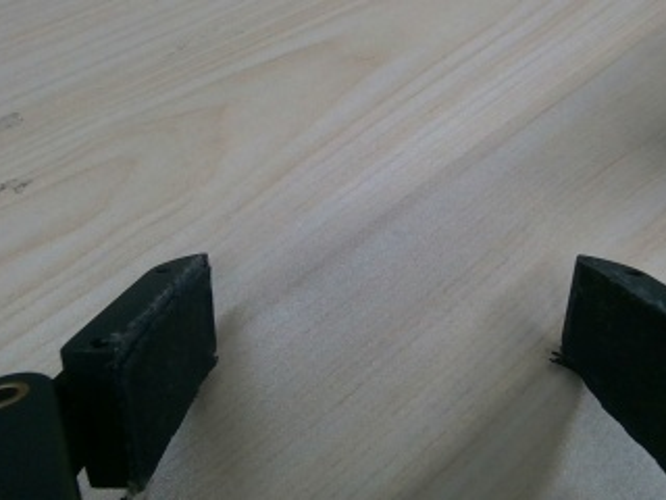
how far away is the point at (344,151) from the camera in this shot
A) 7.4 cm
B) 13.1 cm
C) 23.3 cm
-> B) 13.1 cm
Range to the point at (525,198)?
A) 8.2 cm
B) 12.1 cm
C) 3.7 cm
D) 5.5 cm
-> B) 12.1 cm
The point at (273,421) closer than 5 cm to the lens?
A) Yes
B) No
-> B) No
Camera distance of the point at (53,242)?
A) 11.9 cm
B) 8.3 cm
-> A) 11.9 cm
